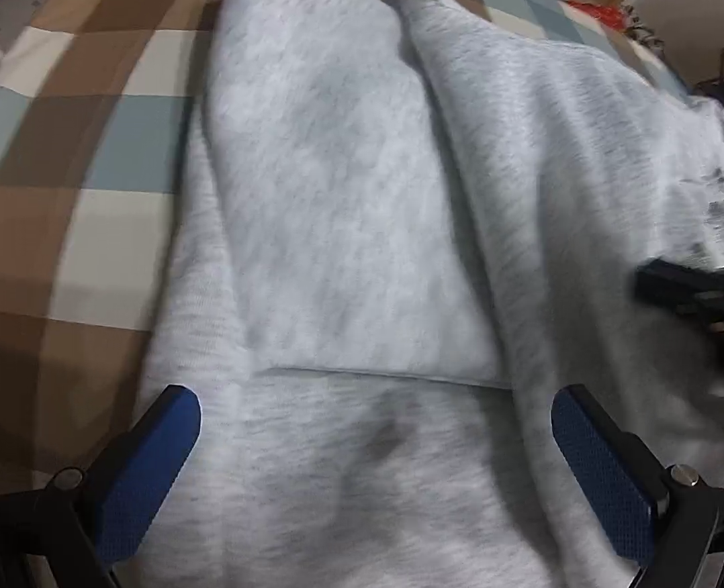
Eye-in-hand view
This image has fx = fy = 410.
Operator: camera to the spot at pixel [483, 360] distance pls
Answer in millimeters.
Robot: 154 millimeters
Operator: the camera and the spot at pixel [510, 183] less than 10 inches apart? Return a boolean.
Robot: true
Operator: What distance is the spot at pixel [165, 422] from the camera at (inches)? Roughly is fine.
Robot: 4 inches
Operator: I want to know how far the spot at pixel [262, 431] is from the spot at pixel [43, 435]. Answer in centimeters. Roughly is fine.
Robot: 9 centimeters
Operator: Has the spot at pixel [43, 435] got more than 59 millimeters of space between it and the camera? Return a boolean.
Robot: true
